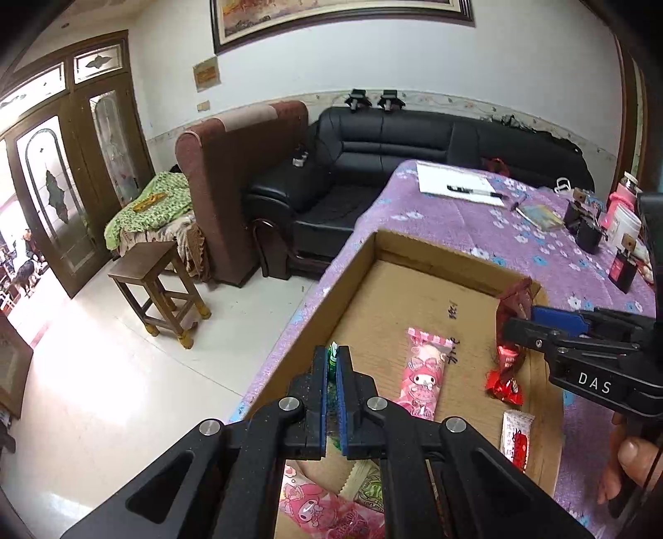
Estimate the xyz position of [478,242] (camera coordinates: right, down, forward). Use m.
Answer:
(0.216, -0.062, 0.316)

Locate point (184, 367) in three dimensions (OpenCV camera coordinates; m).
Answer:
(-0.705, 0.400, 1.065)

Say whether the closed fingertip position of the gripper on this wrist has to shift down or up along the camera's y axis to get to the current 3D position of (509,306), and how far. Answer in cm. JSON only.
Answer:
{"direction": "up", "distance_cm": 2.0}

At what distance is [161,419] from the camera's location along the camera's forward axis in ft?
2.825

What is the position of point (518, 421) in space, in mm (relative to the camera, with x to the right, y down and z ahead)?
(142, 101, 130)

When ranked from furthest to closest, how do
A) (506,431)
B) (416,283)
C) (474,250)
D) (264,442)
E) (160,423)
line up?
(160,423) > (474,250) > (416,283) > (506,431) > (264,442)

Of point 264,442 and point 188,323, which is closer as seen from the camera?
point 264,442

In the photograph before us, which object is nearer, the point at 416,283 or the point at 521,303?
the point at 521,303

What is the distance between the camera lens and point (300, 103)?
1.415 meters

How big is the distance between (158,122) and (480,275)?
315.1 centimetres

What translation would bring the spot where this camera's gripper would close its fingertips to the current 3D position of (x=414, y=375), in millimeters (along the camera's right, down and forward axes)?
(60, 27, 31)

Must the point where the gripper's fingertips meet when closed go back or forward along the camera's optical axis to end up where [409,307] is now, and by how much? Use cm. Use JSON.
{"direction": "forward", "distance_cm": 10.3}

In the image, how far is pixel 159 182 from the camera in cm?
184.4

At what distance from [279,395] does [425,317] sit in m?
0.147

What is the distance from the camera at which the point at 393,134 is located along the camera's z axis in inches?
47.40

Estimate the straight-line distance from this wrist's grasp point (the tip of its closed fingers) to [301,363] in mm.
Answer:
55

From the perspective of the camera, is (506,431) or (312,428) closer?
(312,428)

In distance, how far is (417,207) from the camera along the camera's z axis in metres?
0.392

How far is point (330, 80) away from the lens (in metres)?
1.300

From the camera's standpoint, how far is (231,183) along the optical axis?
3.582ft

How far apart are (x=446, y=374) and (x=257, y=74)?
214.7 centimetres

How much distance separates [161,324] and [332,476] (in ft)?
4.273

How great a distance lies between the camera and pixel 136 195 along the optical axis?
2.191 meters

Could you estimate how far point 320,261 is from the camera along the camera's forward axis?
128.2 centimetres

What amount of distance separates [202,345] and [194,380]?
0.655ft

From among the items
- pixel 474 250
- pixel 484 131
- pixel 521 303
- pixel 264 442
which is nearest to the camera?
pixel 264 442

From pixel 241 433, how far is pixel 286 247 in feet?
4.202
